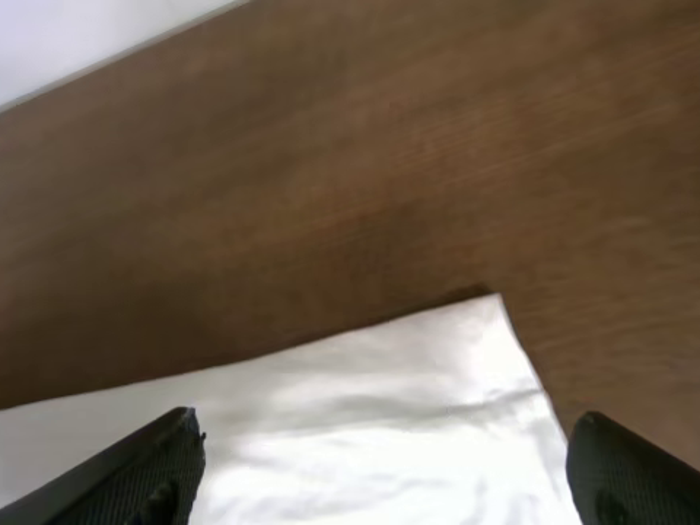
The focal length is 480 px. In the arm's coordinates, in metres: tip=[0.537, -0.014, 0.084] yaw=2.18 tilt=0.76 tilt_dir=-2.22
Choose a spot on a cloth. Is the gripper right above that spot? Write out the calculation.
Cloth: pixel (384, 425)
Where the gripper would land: (450, 418)
Error right in the picture: about -0.026 m
Error up in the picture: about -0.002 m
Picture right, in the arm's axes = (cos(yaw), sin(yaw)) = (cos(2.18), sin(2.18)) = (-0.572, 0.820)
Picture up, in the arm's axes = (-sin(yaw), cos(yaw)) = (-0.820, -0.572)
Move = error right * picture right + error up * picture up = -0.026 * (-0.572, 0.820) + (-0.002) * (-0.820, -0.572) = (0.017, -0.020) m
New position = tip + move = (0.537, -0.014) + (0.017, -0.020) = (0.554, -0.034) m
Length of the move = sqrt(0.017^2 + (-0.020)^2) = 0.026 m
Lined up (within 0.02 m)? 0.026 >= 0.02, so no
